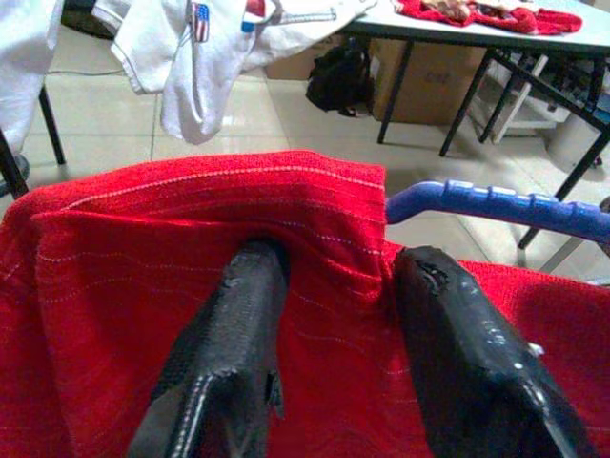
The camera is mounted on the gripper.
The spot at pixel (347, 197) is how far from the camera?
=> about 8.7 cm
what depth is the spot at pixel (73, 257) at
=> about 9.7 cm
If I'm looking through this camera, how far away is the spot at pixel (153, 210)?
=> about 9.6 cm
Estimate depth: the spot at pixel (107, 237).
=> about 9.7 cm
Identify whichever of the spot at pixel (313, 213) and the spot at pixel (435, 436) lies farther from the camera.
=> the spot at pixel (313, 213)
